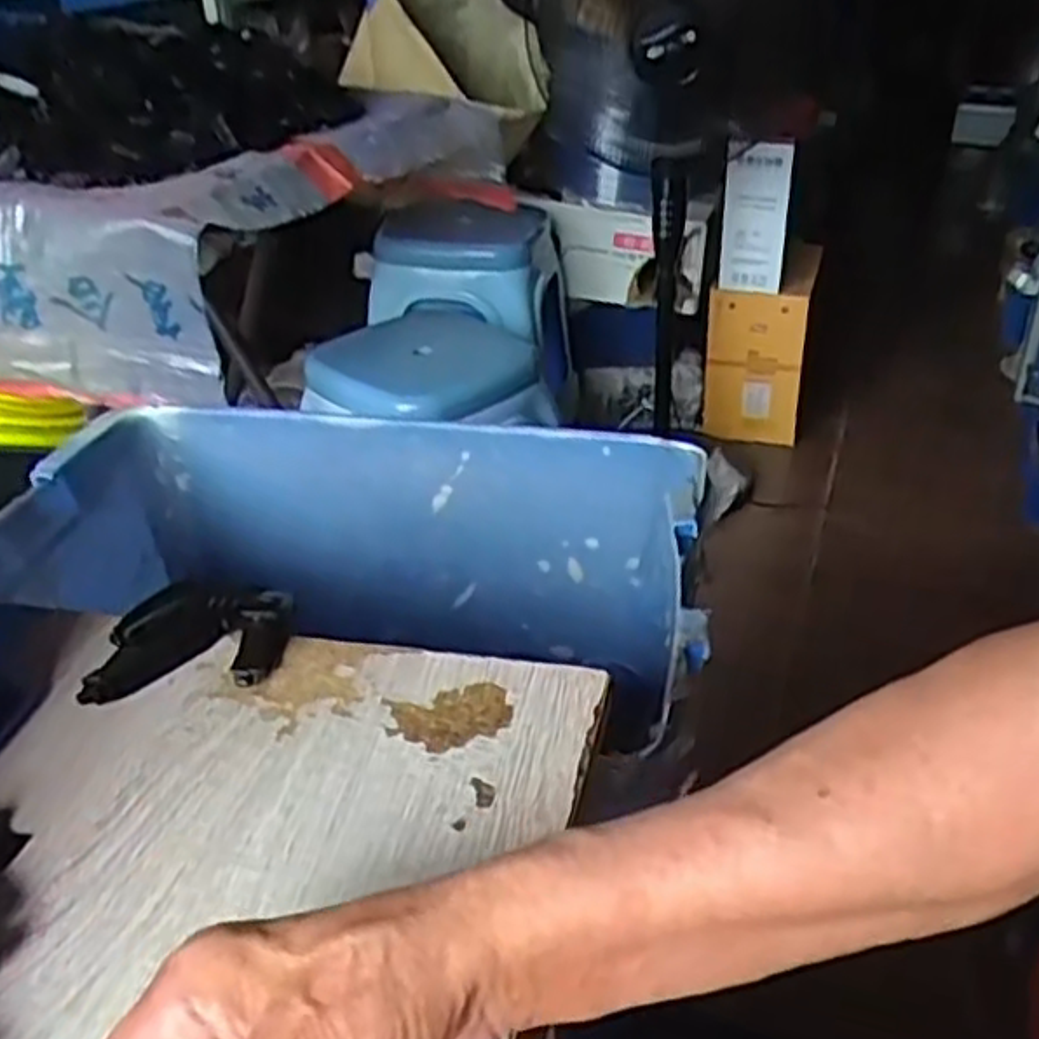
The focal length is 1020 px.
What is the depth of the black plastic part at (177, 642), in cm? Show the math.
Endpoints: (83, 678), (283, 653)
Physical span ≈ 10.3 cm
Span in pixels = sqrt((283 - 83)^2 + (678 - 653)^2) = 202 px
Distance from the camera = focal length * physical span / span in pixels = 1020 * 10.3 / 202 = 52.0 cm
